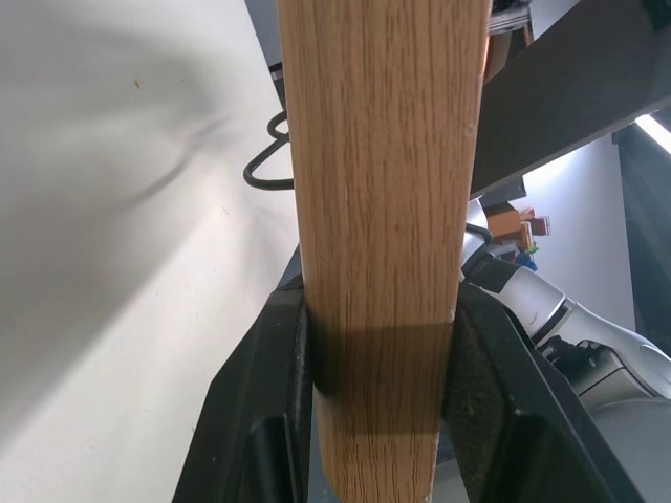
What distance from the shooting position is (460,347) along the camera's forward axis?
74mm

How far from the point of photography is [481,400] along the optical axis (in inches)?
2.51

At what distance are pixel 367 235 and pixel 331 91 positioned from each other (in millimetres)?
23

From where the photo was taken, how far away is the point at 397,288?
7.1 centimetres

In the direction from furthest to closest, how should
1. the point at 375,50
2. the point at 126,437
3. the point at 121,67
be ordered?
1. the point at 121,67
2. the point at 126,437
3. the point at 375,50

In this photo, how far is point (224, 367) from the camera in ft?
0.217

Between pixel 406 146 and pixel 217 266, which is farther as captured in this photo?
pixel 217 266

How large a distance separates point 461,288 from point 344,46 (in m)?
0.049

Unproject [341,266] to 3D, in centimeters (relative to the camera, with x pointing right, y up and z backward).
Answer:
(0.1, -0.2, -7.1)

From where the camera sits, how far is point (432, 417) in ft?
0.276

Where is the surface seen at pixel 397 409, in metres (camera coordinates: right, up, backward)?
(0.013, -0.031, -0.083)

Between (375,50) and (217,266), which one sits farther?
(217,266)

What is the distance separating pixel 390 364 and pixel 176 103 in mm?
302

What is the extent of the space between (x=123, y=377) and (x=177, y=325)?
5.2cm

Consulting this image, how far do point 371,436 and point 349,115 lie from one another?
65mm

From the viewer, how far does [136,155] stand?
0.828 ft

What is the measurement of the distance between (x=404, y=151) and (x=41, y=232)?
17.5 centimetres

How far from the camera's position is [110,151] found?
0.758 feet

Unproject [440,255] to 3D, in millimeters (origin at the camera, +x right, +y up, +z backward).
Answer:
(17, 0, -69)

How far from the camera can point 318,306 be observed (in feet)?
0.247

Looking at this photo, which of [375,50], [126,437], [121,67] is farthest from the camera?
[121,67]

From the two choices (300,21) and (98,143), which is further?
(98,143)

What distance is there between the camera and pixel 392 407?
8.3 cm
